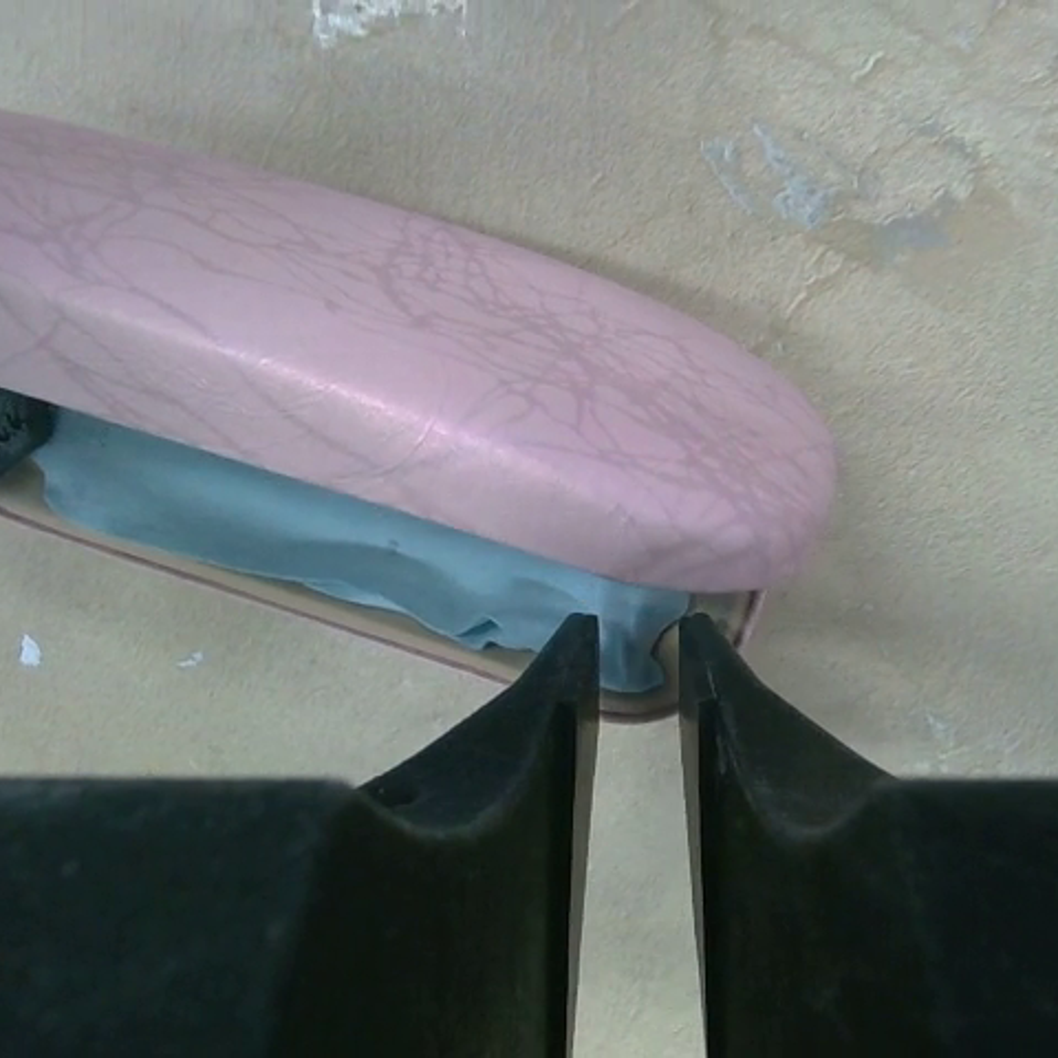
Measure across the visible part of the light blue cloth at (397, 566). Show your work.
Actual span ≈ 12.5 cm
Edge pixels: (36, 459), (653, 643)
Span in the image = √((653 − 36)² + (643 − 459)²) = 644 px
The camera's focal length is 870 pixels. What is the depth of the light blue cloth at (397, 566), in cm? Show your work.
Depth = focal length × actual span ÷ span in the image = 870 × 12.5 ÷ 644 = 16.9 cm
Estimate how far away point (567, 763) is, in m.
0.094
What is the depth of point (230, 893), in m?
0.032
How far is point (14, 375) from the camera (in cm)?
9.2
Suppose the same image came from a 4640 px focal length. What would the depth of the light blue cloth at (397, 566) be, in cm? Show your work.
Depth = focal length × actual span ÷ span in the image = 4640 × 12.5 ÷ 644 = 90.1 cm
